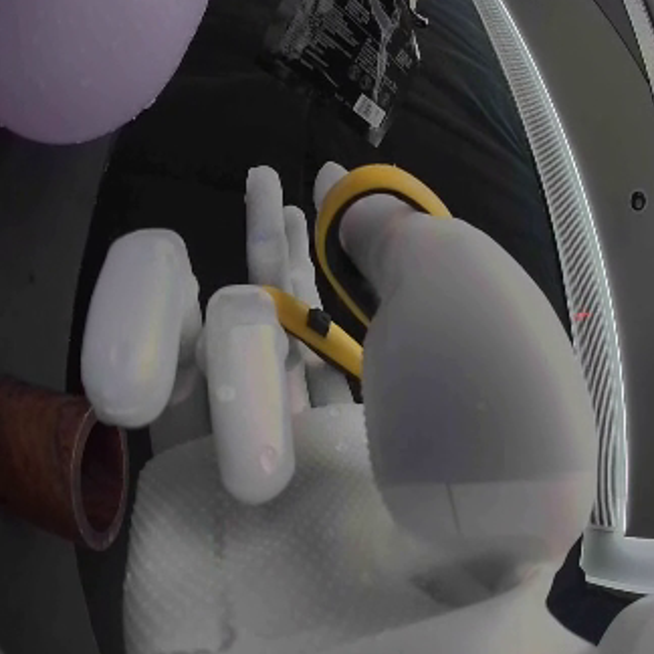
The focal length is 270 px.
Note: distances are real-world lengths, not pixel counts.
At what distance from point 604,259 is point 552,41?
3.627 ft

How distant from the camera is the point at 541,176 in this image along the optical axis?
1105mm

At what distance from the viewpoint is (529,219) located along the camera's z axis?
104.0 cm

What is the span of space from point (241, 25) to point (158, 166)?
1.697ft

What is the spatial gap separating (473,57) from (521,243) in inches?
39.68

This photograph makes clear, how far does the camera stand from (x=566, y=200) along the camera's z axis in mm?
993

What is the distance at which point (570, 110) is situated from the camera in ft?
2.87

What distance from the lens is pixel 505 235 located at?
3.142ft

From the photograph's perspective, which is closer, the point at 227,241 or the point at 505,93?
the point at 227,241

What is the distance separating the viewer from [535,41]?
95.4 cm

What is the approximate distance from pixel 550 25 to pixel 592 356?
62.25 inches

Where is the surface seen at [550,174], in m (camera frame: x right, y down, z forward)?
(1.209, -0.631, 1.058)

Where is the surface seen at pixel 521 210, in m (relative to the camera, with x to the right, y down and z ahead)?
(0.920, -0.418, 1.025)

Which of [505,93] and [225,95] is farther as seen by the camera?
[505,93]

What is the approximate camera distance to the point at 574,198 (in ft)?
3.11

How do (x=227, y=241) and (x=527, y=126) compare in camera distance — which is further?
(x=527, y=126)

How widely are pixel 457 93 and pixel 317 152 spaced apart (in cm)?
86.6

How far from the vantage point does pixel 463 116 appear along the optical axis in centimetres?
98.5

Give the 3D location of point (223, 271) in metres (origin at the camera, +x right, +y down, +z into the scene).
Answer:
(-0.231, -0.093, 0.579)

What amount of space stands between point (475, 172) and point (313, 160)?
722 millimetres

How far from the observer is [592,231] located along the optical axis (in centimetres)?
87.8
